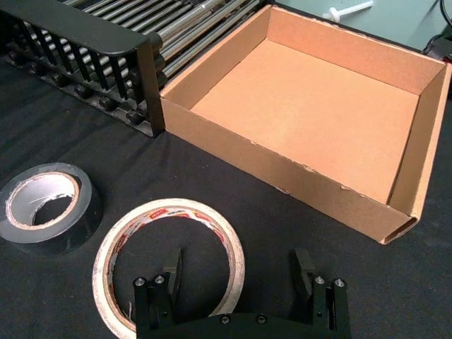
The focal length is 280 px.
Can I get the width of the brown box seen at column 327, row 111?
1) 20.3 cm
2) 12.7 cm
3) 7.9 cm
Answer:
1) 20.3 cm
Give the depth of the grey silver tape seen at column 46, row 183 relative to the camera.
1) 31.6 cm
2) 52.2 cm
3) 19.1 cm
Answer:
3) 19.1 cm
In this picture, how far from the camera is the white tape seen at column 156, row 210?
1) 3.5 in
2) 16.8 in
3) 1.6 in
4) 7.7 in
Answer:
4) 7.7 in
